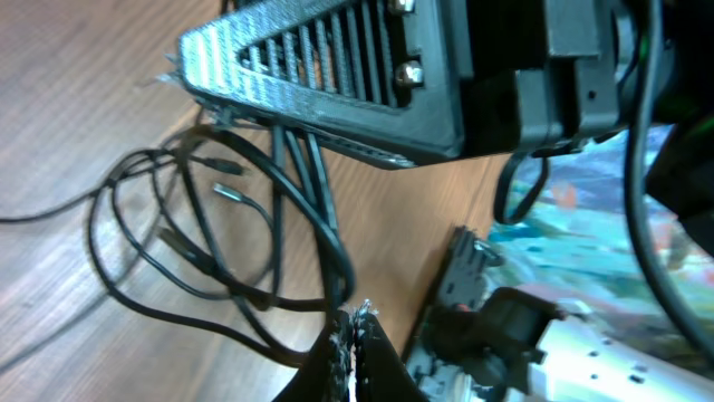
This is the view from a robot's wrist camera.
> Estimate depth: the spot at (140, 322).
32.8 cm
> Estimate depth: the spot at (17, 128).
31.3 cm
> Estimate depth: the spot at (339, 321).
8.4 cm
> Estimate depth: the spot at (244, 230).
38.8 cm
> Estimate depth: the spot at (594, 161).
84.9 cm
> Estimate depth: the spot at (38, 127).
32.1 cm
